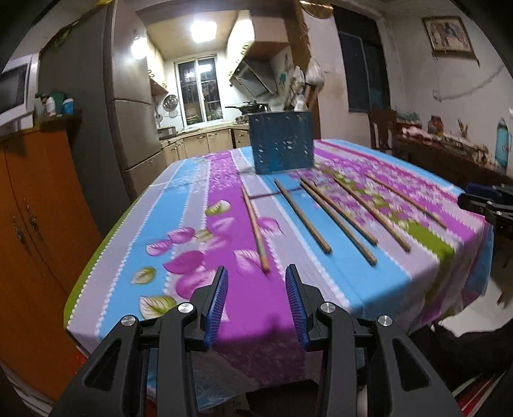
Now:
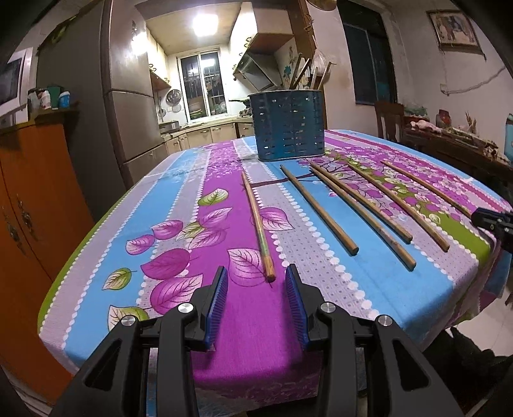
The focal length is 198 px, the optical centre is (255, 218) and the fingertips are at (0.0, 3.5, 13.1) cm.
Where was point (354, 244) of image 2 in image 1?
[329, 247]
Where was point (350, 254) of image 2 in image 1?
[326, 254]
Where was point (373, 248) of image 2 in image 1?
[345, 249]
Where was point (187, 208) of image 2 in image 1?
[196, 217]
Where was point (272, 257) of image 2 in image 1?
[267, 256]
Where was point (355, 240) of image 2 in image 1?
[330, 244]
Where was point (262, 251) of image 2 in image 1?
[259, 252]
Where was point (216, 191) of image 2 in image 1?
[219, 202]
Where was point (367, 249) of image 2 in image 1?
[340, 250]
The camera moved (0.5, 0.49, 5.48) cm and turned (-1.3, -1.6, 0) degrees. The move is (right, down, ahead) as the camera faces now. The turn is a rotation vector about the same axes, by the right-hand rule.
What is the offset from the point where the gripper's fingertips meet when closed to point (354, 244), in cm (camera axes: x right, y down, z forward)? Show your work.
Match in image 1: (329, 247)
Lens distortion: too large to triangulate
Depth ~ 14.1 cm
Right of the camera ~ 7.7 cm
Down from the camera ~ 2.0 cm
Offset = (right, down, depth) - fingertips = (7.7, 2.0, 14.1) - (0.0, 3.5, 13.1) = (7.7, -1.5, 1.0) cm
Between the fingers? no
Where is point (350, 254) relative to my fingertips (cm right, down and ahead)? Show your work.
Match in image 1: (326, 254)
Lens distortion: too large to triangulate
Depth ~ 14.1 cm
Right of the camera ~ 7.4 cm
Down from the camera ~ 2.8 cm
Offset = (right, down, depth) - fingertips = (7.4, 2.8, 14.1) - (0.0, 3.5, 13.1) = (7.4, -0.7, 1.0) cm
Between the fingers? no
